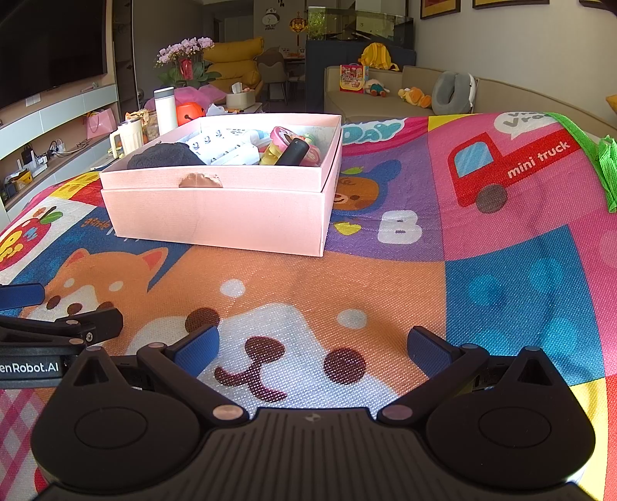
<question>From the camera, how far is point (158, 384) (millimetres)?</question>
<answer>66</answer>
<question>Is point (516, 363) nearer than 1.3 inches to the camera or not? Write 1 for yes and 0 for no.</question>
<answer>0</answer>
